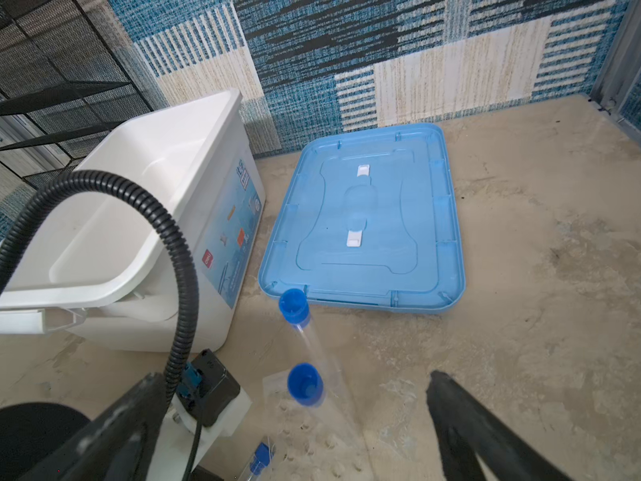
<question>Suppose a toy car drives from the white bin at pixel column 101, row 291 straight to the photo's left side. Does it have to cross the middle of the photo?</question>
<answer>No</answer>
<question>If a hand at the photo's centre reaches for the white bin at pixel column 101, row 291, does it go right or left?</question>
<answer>Left</answer>
